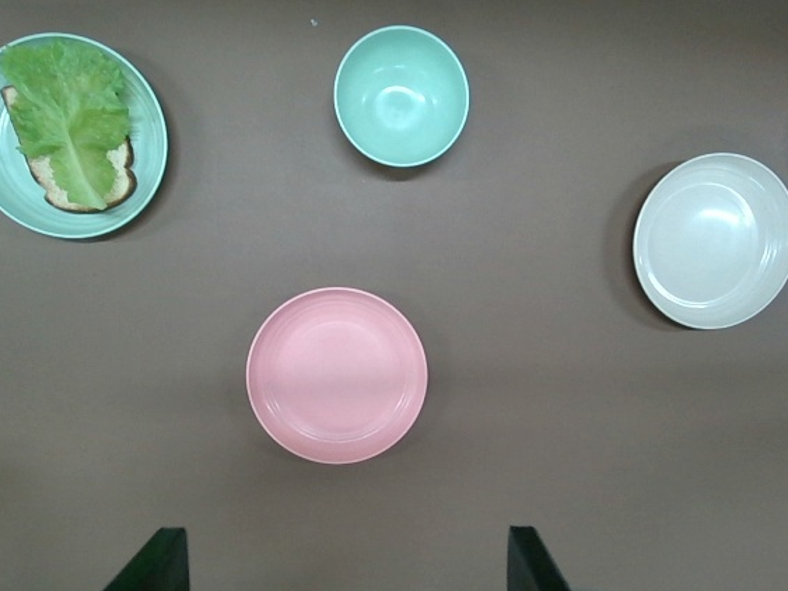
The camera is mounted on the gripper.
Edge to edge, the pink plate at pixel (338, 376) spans 20 cm.
